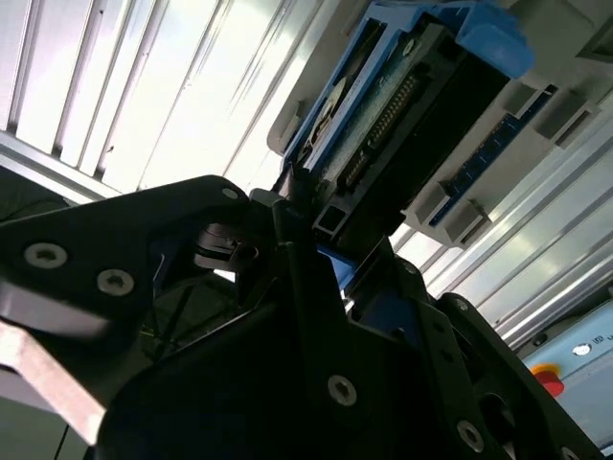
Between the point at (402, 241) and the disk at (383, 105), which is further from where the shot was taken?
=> the point at (402, 241)
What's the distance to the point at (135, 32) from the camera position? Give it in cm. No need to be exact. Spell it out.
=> twenty-nine centimetres
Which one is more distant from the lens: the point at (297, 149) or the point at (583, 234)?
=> the point at (583, 234)
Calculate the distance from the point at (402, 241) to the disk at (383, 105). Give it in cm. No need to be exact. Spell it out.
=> twenty-eight centimetres
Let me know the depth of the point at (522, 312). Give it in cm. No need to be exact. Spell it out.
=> forty-two centimetres
